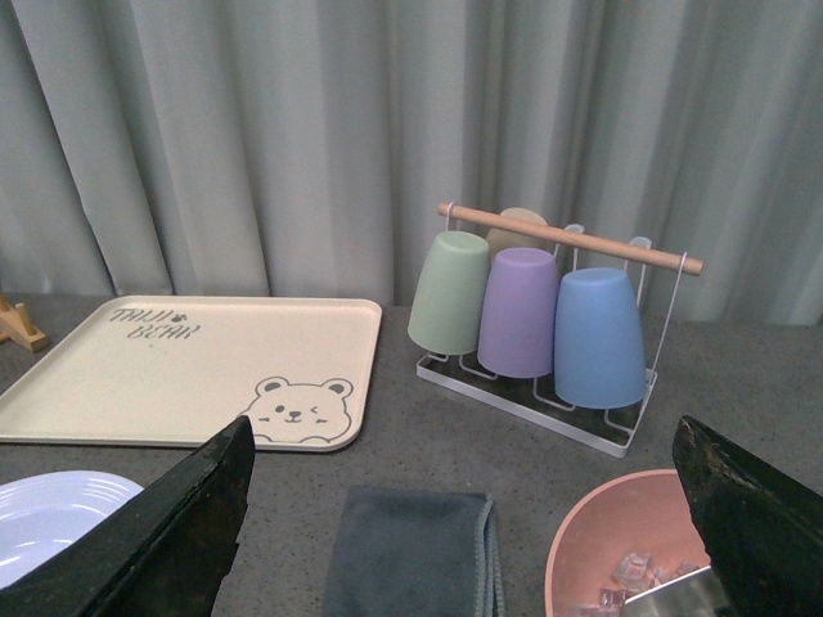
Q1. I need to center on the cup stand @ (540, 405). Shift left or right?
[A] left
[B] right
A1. [B]

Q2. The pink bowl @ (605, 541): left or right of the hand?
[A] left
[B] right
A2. [B]

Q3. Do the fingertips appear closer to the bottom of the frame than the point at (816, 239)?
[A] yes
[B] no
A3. [A]

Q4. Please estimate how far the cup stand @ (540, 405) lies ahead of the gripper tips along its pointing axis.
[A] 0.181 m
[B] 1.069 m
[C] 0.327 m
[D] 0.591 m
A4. [C]

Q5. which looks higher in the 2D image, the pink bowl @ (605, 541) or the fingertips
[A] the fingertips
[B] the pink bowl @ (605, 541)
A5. [A]

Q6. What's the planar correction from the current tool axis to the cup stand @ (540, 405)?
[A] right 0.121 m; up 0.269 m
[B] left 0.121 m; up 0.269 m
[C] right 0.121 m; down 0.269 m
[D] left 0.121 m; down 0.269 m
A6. [C]

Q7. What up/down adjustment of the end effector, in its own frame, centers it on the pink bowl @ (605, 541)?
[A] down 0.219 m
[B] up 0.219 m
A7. [A]

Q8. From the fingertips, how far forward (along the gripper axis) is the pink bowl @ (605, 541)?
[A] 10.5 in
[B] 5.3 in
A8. [B]

